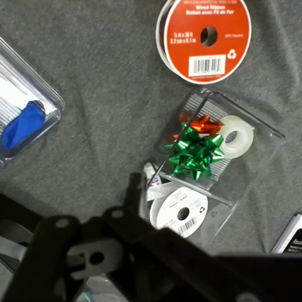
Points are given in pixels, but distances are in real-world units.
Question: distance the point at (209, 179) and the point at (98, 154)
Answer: Around 14.8 cm

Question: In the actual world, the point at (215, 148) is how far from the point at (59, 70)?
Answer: Around 18.9 cm

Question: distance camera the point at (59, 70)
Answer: Around 32.3 cm

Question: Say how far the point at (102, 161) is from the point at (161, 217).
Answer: Around 10.7 cm

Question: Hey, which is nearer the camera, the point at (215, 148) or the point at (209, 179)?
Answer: The point at (215, 148)

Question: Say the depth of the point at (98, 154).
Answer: Around 37.5 cm

